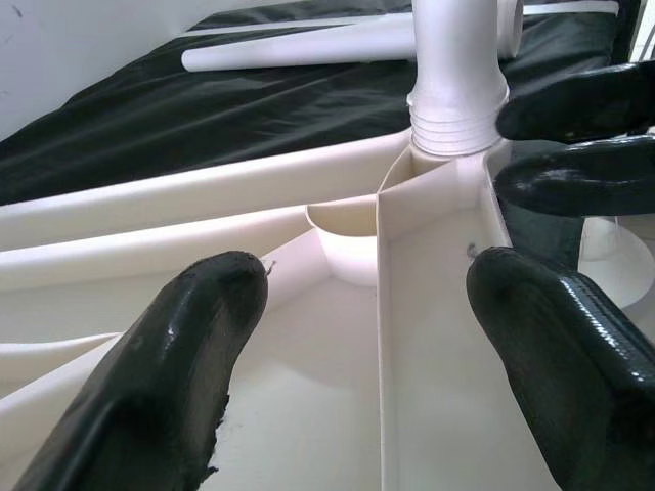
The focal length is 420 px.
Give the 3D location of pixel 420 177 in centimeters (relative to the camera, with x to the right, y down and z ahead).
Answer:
(4.7, -3.6, 21.9)

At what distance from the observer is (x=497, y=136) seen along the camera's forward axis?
21.3 centimetres

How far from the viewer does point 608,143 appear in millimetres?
147

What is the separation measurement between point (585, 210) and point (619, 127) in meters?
0.048

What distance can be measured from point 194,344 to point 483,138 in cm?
19.0

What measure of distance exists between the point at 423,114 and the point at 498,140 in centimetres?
4.1

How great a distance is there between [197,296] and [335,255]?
0.157 meters

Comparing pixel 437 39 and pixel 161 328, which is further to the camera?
pixel 437 39

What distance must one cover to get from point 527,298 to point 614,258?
0.144 metres

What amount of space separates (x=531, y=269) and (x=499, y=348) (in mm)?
20

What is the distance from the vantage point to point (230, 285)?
0.269ft

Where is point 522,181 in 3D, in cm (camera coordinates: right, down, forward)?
(7.5, -2.5, 16.3)

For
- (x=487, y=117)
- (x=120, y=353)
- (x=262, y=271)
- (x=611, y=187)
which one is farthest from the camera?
(x=487, y=117)

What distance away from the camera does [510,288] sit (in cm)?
8.1

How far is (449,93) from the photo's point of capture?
20.4 cm

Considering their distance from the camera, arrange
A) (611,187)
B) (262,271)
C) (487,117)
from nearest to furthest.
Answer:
(262,271), (611,187), (487,117)

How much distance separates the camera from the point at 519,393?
79 millimetres

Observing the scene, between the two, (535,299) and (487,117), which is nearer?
(535,299)

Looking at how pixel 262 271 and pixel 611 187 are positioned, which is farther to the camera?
pixel 611 187

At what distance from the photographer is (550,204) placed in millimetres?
161

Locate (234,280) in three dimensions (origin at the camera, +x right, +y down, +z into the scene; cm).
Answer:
(-2.0, 0.7, 8.5)

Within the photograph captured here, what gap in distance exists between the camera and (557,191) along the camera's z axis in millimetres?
156

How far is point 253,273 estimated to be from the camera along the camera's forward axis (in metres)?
0.094
